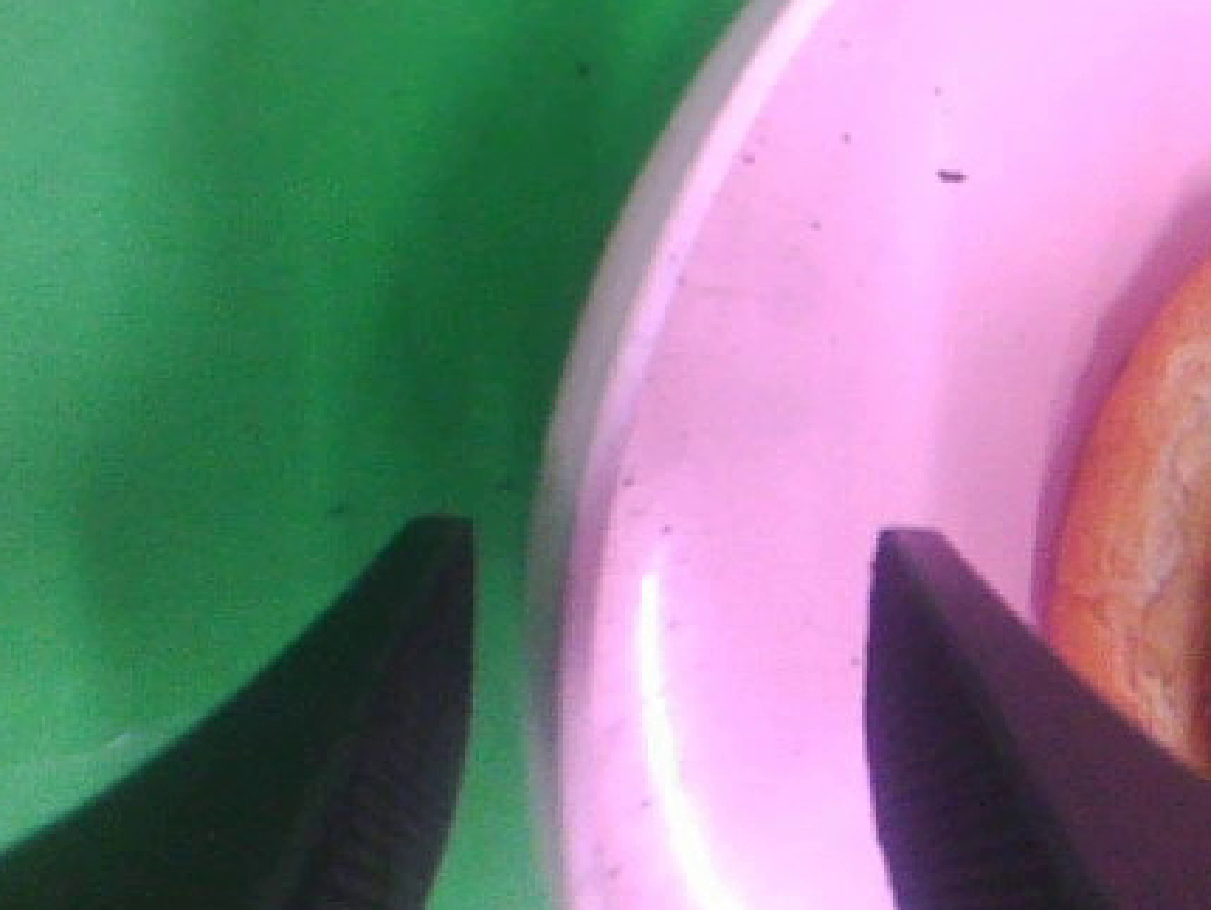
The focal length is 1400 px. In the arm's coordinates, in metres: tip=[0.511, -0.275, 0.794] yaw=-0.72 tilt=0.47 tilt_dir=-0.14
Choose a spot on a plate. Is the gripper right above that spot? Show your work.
Plate: pixel (913, 336)
Where the gripper would land: (588, 538)
Error right in the image: about 0.040 m
Error up in the image: about 0.018 m
Image right, in the arm's axes = (cos(yaw), sin(yaw)) = (cos(-0.72), sin(-0.72)) = (0.752, -0.659)
Image up, in the arm's axes = (-sin(yaw), cos(yaw)) = (0.659, 0.752)
Move = error right * image right + error up * image up = 0.040 * (0.752, -0.659) + 0.018 * (0.659, 0.752) = (0.042, -0.013) m
Target = tip + move = (0.511, -0.275) + (0.042, -0.013) = (0.553, -0.288) m
Distance to move = sqrt(0.042^2 + (-0.013)^2) = 0.044 m
Lined up (within 0.02 m)? 0.044 >= 0.02, so no
